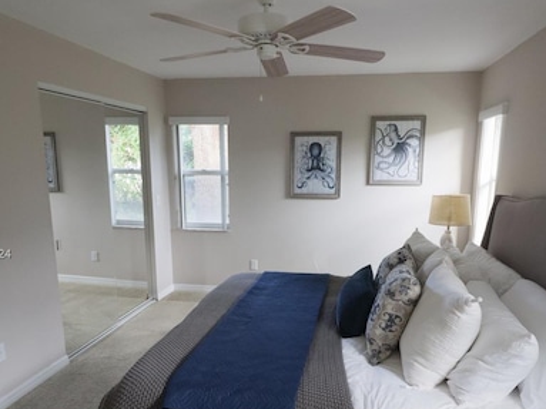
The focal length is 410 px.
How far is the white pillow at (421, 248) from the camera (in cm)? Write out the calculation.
Edge pixels: (408, 237), (428, 257)
Physical size ≈ 18.6 cm
Size in the image = √((428 - 408)² + (257 - 237)²) = 28 px
Depth = focal length · physical size / size in the image = 410 · 18.6 / 28 = 272.4 cm
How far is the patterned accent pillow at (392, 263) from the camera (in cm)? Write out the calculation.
Edge pixels: (375, 275), (415, 260)
Physical size ≈ 26.1 cm
Size in the image = √((415 - 375)² + (275 - 260)²) = 43 px
Depth = focal length · physical size / size in the image = 410 · 26.1 / 43 = 248.9 cm
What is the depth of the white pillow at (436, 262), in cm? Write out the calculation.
Edge pixels: (417, 276), (460, 255)
Physical size ≈ 26.9 cm
Size in the image = √((460 - 417)² + (276 - 255)²) = 48 px
Depth = focal length · physical size / size in the image = 410 · 26.9 / 48 = 229.8 cm
